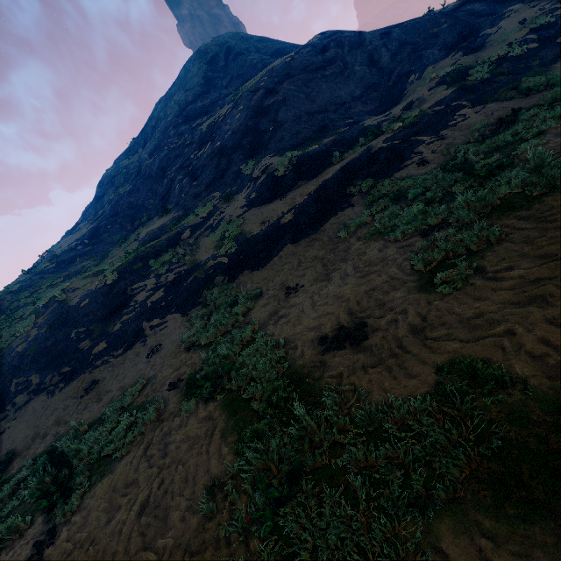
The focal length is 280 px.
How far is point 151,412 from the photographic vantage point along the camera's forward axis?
19.8 feet

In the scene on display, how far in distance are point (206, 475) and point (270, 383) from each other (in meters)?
1.44

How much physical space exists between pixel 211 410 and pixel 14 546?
4.05 m

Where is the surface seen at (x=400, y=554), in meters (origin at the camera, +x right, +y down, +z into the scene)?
(0.83, 1.91, 1.95)

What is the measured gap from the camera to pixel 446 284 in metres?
4.19

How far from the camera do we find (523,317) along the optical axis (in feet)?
9.86

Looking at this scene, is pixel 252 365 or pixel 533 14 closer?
pixel 252 365

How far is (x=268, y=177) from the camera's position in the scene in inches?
567

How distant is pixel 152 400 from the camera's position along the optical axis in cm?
684

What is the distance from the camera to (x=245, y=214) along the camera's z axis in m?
13.9

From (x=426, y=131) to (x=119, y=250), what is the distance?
65.9ft

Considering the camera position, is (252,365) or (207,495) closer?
(207,495)

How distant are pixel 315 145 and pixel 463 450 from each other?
49.4ft

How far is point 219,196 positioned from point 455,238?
1442 centimetres

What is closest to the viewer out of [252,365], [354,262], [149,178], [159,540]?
[159,540]

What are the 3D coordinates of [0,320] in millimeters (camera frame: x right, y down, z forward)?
(-18206, 2593, 18234)

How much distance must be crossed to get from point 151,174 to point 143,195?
8.50ft

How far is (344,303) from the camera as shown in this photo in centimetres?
543

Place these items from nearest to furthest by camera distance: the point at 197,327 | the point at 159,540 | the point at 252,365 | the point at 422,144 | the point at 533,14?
1. the point at 159,540
2. the point at 252,365
3. the point at 197,327
4. the point at 422,144
5. the point at 533,14

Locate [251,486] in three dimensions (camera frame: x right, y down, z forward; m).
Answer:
(-0.31, 2.18, 2.97)

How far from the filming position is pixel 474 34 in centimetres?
1736

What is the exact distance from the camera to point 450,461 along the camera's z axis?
2.22m

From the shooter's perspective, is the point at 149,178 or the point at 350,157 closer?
the point at 350,157
